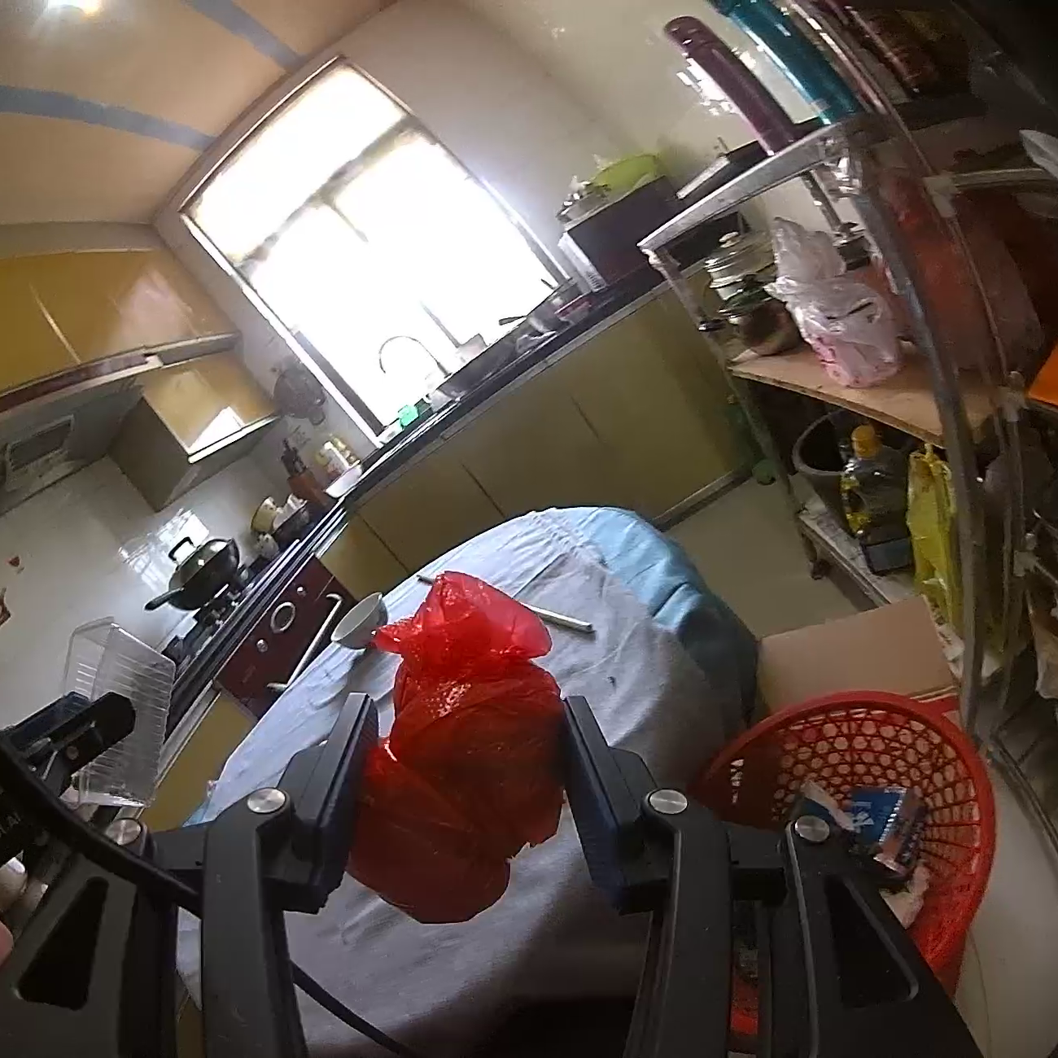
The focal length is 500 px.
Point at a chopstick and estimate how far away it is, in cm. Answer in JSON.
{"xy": [585, 630], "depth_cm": 48.1}
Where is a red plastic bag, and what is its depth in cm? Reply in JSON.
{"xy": [463, 780], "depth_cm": 9.7}
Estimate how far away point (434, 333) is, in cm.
205.4
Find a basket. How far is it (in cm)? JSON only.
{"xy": [852, 740], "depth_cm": 27.3}
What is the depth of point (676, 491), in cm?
159.2
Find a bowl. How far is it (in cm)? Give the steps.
Position in the image: (355, 630)
Edges: (344, 645), (383, 597)
Apparent span = sqrt((383 - 344)^2 + (645 - 597)^2) = 62 px
Actual span: about 10.6 cm
Distance from the camera = focal length * actual span / apparent span = 500 * 10.6 / 62 = 85.5 cm
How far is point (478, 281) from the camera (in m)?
1.924
